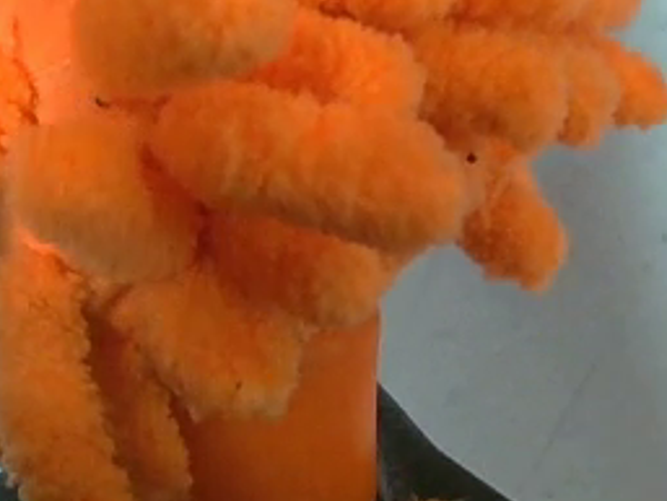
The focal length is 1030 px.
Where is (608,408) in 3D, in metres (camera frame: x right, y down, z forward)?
(0.071, 0.041, 0.270)

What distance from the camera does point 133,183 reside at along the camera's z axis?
2.77 inches

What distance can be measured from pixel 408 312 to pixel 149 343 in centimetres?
17.5

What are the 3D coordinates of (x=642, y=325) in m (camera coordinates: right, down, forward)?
(0.079, 0.020, 0.271)

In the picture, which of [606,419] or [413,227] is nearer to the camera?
[413,227]

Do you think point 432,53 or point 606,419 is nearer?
point 432,53

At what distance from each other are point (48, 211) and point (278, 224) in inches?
0.64

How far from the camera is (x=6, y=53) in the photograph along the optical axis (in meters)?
0.072

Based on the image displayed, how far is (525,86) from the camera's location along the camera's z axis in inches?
3.21

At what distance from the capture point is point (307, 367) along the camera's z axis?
8.9 centimetres

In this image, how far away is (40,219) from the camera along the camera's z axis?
6.9 cm

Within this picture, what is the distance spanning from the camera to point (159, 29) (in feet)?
0.214

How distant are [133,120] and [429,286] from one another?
18.1 centimetres

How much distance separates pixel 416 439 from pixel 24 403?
55mm

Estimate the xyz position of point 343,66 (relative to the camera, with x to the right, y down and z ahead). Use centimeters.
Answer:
(0.1, -1.3, 7.2)

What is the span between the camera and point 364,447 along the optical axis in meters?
0.097

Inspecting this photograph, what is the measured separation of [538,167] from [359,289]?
0.186 m

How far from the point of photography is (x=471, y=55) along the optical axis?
0.265 feet

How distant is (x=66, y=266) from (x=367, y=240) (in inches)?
0.88

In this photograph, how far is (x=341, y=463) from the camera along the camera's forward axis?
9.4cm

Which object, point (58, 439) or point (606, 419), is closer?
point (58, 439)
